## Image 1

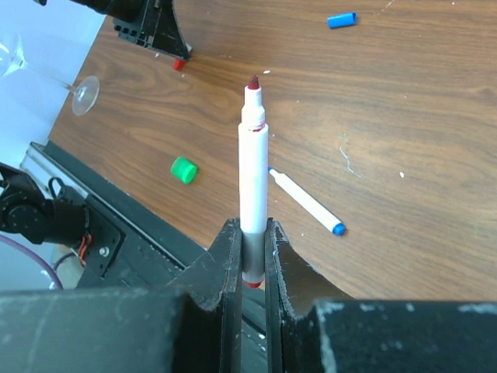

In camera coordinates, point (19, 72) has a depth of 687 mm.
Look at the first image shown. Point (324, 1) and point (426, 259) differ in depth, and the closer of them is point (426, 259).
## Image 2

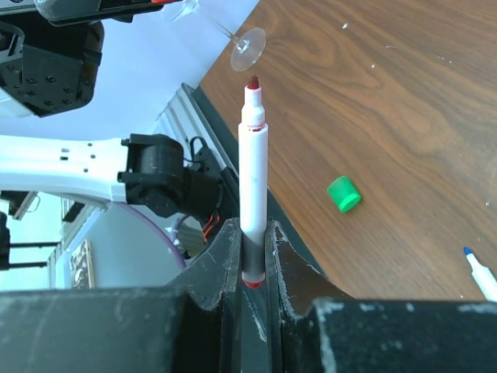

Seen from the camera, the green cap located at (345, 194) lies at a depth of 370 mm.
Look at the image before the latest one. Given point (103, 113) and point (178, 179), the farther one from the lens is point (103, 113).
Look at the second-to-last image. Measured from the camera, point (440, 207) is 300 mm away.
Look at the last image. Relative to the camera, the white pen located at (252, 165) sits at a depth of 114 mm.
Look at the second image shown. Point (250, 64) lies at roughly 587 mm from the camera.
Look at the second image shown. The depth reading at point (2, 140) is 393 mm.
